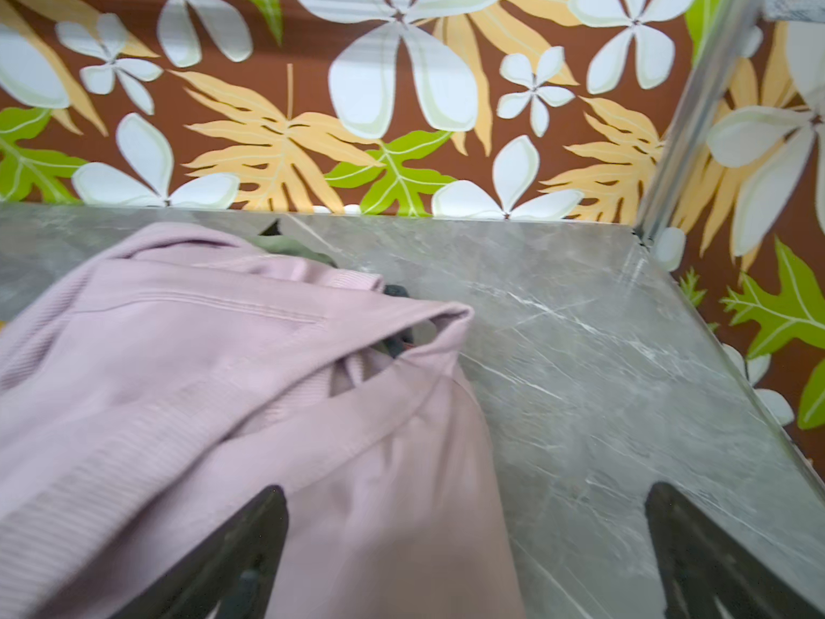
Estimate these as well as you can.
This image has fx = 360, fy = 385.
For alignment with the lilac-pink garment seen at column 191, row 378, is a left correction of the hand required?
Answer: yes
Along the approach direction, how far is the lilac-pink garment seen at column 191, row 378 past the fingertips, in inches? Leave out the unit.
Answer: 2
